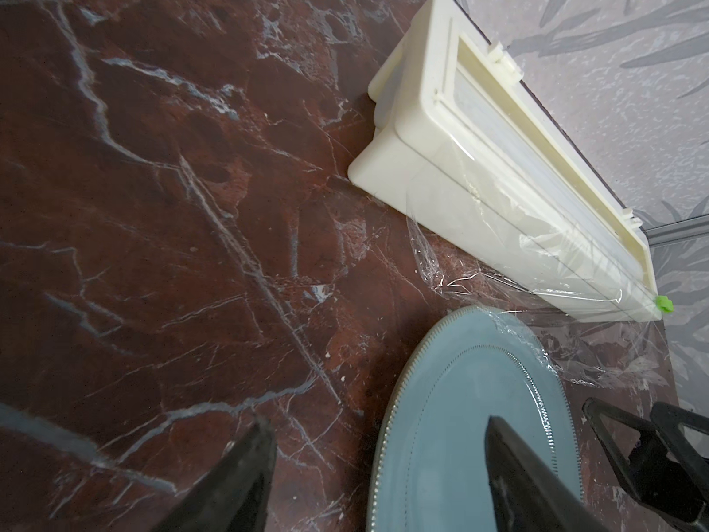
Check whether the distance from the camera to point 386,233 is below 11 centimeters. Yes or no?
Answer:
No.
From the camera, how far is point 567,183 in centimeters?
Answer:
I'd estimate 22.2 centimeters.
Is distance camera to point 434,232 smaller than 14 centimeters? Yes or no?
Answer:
No.
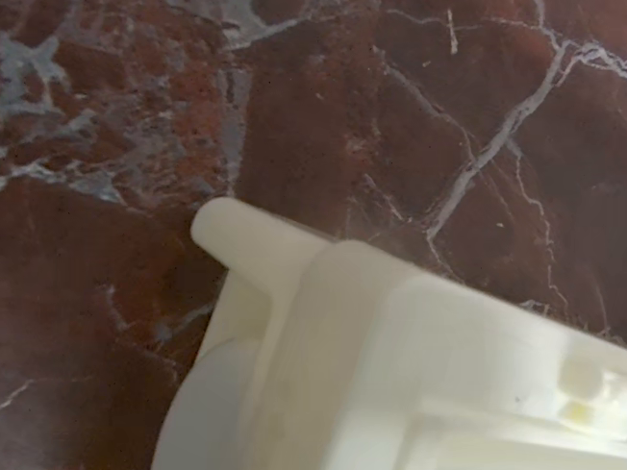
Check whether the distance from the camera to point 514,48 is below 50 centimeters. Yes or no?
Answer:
Yes.
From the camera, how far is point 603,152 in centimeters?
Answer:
I'd estimate 23.4 centimeters.
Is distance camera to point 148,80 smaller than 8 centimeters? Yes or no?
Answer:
No.
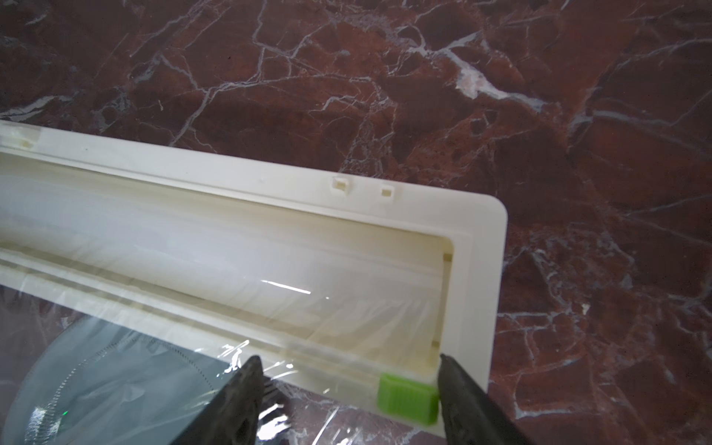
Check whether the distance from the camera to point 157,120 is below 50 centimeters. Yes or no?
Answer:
Yes.
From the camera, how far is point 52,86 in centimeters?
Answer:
I'd estimate 27.1 centimeters.
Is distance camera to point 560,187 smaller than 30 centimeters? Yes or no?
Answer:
Yes.
